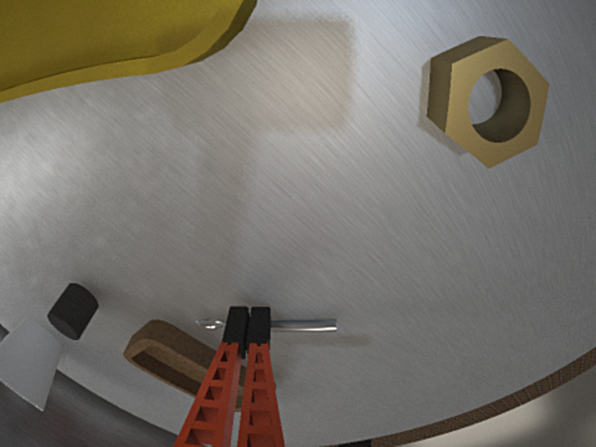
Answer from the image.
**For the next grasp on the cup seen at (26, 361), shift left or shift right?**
left

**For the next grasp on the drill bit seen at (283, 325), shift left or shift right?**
right

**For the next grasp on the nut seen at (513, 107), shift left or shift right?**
right

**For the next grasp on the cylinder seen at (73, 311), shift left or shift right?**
left

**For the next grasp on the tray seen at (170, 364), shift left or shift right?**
left

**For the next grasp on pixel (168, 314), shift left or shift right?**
left

